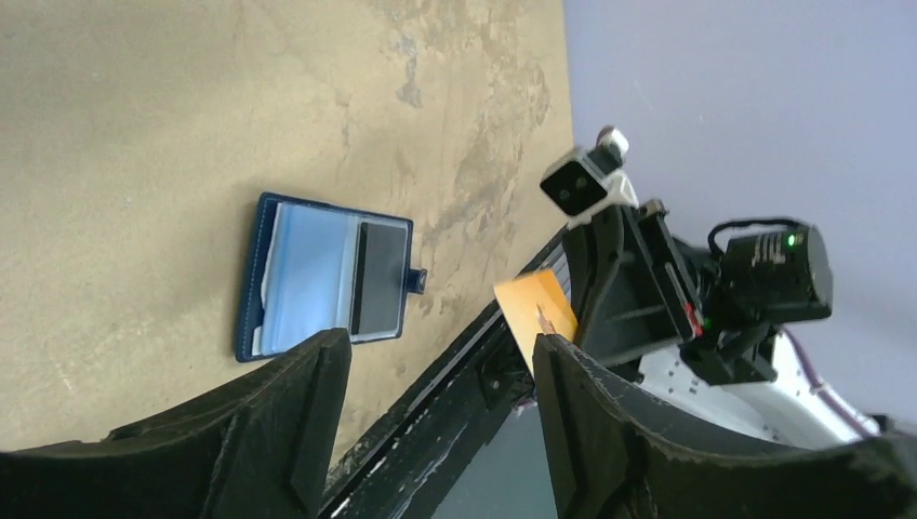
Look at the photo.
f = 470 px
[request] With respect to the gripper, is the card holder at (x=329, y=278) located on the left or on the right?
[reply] left
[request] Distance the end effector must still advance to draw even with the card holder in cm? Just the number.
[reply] 13
